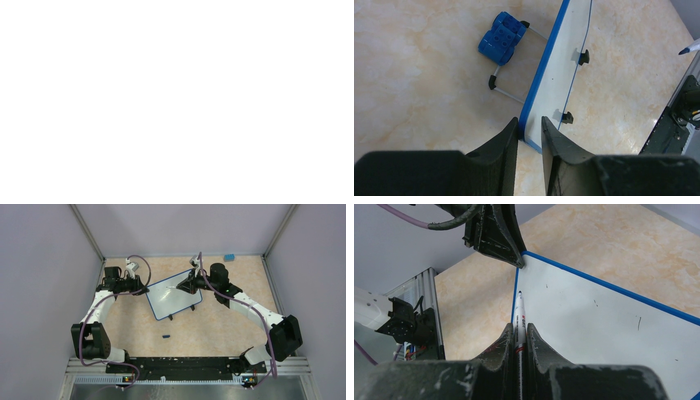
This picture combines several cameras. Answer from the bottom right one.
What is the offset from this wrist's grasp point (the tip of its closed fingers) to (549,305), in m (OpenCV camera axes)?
(0.042, -0.017, 0.155)

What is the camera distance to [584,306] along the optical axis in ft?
0.87

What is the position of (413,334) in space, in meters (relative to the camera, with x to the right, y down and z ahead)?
(-0.296, 0.081, 0.457)

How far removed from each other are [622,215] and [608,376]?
24.63 inches

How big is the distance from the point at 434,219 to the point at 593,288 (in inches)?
23.08

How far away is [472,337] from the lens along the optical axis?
47.9 centimetres

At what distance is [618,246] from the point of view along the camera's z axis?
0.47 meters

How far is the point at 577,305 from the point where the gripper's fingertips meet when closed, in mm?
149

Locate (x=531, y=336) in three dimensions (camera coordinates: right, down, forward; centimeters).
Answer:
(0.3, 2.0, 10.7)

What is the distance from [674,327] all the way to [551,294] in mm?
165

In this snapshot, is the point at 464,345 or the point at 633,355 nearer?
the point at 633,355

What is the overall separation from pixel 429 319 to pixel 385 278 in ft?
0.97

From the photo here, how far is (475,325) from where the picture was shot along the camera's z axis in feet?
1.63

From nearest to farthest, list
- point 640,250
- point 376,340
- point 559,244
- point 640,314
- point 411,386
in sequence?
point 411,386, point 640,314, point 640,250, point 559,244, point 376,340

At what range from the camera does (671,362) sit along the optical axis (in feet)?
0.69

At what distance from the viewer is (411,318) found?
0.44 metres

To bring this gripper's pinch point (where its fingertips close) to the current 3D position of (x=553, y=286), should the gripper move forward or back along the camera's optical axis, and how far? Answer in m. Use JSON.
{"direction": "forward", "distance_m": 0.140}

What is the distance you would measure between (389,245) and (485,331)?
456mm

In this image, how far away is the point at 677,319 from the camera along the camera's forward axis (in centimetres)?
19.3

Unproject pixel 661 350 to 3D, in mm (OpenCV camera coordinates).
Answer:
(164, 58, 213)

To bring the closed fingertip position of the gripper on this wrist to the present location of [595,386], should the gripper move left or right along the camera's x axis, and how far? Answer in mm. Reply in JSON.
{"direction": "right", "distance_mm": 16}

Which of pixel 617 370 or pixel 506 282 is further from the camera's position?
pixel 506 282

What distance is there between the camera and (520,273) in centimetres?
32.4

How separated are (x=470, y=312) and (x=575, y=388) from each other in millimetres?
526

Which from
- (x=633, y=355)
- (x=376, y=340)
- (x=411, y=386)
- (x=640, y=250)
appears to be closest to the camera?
(x=411, y=386)

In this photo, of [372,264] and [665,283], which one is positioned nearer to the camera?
[665,283]

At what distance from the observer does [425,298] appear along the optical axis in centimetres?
62.0
